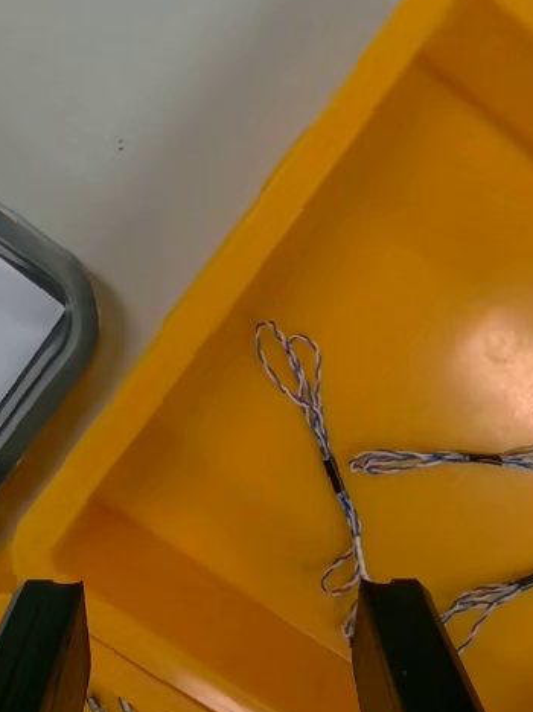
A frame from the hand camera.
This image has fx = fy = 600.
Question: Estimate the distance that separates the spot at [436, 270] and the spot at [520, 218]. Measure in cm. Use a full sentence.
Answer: As the crow flies, the spot at [436, 270] to the spot at [520, 218] is 4.9 centimeters.

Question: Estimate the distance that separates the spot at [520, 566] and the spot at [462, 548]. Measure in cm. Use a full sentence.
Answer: As the crow flies, the spot at [520, 566] to the spot at [462, 548] is 3.5 centimeters.

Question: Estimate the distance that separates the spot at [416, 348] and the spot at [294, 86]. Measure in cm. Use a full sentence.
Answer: As the crow flies, the spot at [416, 348] to the spot at [294, 86] is 14.1 centimeters.

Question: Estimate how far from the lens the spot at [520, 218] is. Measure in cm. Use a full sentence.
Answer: The camera sees the spot at [520, 218] at a depth of 30.0 centimeters.

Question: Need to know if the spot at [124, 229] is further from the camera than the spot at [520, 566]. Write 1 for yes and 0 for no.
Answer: 0

